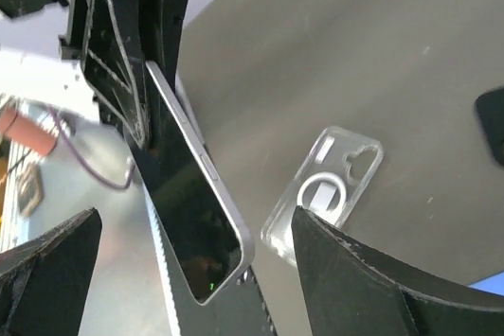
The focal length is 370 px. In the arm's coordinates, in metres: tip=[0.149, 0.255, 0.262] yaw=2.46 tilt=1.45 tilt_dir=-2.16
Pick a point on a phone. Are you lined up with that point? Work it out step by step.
Phone: at (202, 222)
Spot straight below the gripper: (237, 238)
Offset right in the image ≈ -0.023 m
Offset up in the image ≈ 0.015 m
Image right, in the arm's axes = (cos(yaw), sin(yaw)) = (cos(2.46), sin(2.46)) = (-0.777, 0.630)
Image up, in the arm's axes = (-sin(yaw), cos(yaw)) = (-0.630, -0.777)
Move = offset right * image right + offset up * image up = -0.023 * (-0.777, 0.630) + 0.015 * (-0.630, -0.777) = (0.008, -0.026) m
New position = tip + move = (0.149, 0.255) + (0.008, -0.026) = (0.157, 0.229) m
Length of the move = sqrt(0.008^2 + (-0.026)^2) = 0.027 m
Lined up (within 0.02 m)? 0.027 >= 0.02, so no
